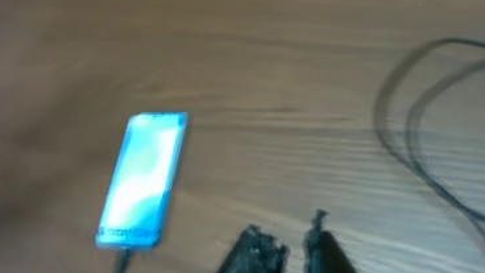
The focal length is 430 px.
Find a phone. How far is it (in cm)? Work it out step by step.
Location: (148, 160)
Endpoints: (125, 249), (157, 114)
Apparent size = √((157 − 125)² + (249 − 114)²) = 139 px
Actual size ≈ 15.9 cm
Distance from the camera = focal length × actual size ÷ apparent size = 430 × 15.9 ÷ 139 = 49.2 cm
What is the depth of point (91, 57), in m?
0.624
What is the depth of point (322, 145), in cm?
47.5
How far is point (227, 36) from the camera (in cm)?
58.4
